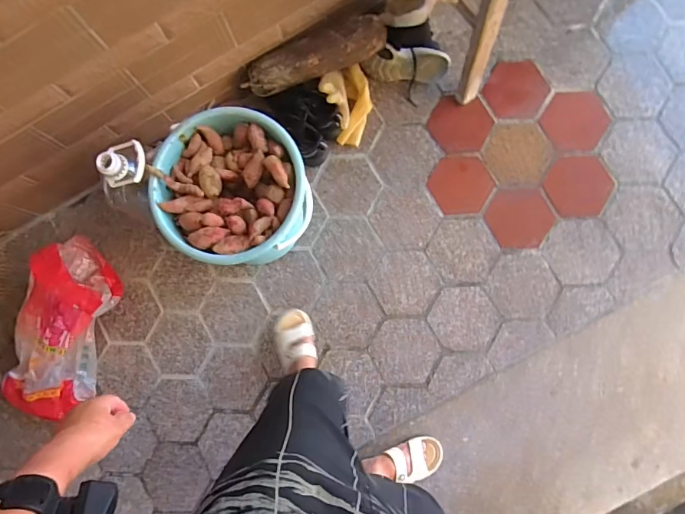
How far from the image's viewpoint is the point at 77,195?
4.070 feet

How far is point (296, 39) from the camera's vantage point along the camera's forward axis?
1.16m

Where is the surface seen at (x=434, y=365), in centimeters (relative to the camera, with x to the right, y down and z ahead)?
(24.0, 28.8, 115.1)

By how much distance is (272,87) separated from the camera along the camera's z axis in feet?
3.82

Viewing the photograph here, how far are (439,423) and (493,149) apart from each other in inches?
29.87

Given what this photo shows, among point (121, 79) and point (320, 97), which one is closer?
point (121, 79)

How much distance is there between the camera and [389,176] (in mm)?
1238

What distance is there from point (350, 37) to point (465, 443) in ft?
3.52

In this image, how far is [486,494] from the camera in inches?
43.10

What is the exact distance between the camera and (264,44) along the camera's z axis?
1.12 meters

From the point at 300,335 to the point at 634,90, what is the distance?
112.5cm

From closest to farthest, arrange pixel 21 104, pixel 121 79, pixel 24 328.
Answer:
pixel 21 104 → pixel 121 79 → pixel 24 328

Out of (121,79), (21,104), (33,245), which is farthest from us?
(33,245)

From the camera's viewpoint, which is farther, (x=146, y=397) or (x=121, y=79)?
(x=146, y=397)

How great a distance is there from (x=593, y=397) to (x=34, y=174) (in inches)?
60.80

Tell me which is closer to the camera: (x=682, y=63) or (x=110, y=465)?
(x=110, y=465)

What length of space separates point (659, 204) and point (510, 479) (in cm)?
81.7

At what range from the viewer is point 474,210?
3.955 ft

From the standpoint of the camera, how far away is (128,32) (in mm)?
868

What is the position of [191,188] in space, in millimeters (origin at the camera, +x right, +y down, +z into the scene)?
(-329, -148, 935)

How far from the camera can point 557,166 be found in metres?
1.23

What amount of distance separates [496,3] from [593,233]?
62.5cm

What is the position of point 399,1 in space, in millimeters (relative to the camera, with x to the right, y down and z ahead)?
(138, -637, 1141)
